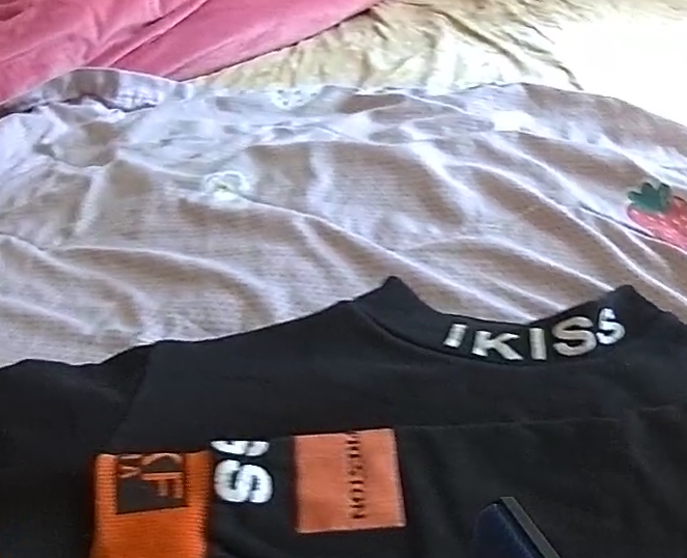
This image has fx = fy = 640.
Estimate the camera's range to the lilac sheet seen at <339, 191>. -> approximately 43.1 centimetres
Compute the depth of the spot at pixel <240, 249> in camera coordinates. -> approximately 39.5 centimetres
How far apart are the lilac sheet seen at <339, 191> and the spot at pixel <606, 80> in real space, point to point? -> approximately 40.8 centimetres
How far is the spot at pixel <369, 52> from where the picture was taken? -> approximately 77.3 centimetres
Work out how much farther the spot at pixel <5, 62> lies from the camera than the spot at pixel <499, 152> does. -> approximately 19.7 centimetres
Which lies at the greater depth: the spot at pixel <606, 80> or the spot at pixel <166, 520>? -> the spot at pixel <606, 80>
